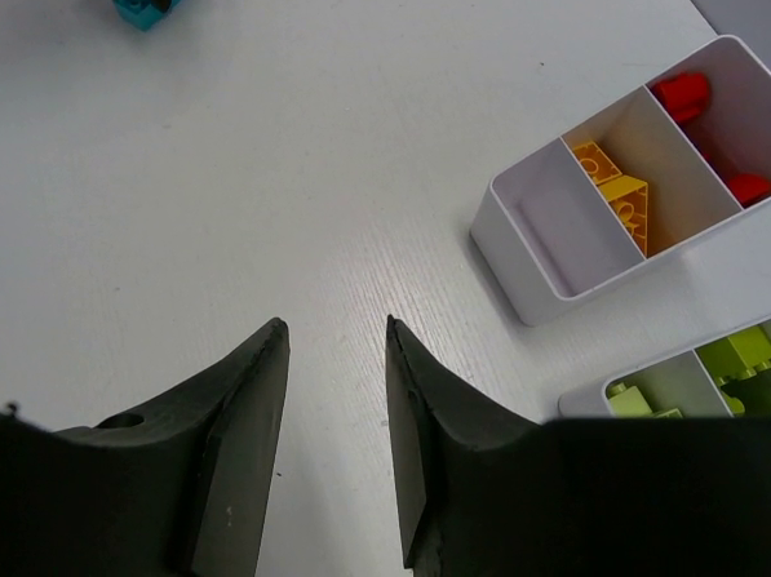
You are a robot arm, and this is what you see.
1. What's the along-axis gap between the gripper tips and the red lego @ x=683, y=93?
19.8 cm
2. How should I move, left or right, to get my gripper in line with the red lego @ x=683, y=93?
Right
